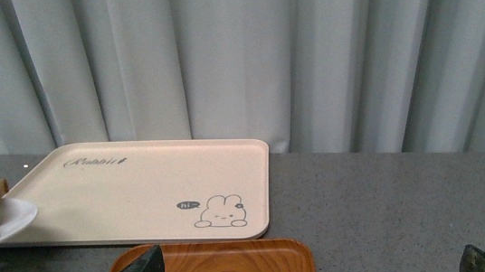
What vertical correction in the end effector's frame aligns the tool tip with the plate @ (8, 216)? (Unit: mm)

down by 161

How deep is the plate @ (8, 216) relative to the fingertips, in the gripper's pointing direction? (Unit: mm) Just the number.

230

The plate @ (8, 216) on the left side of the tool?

Yes

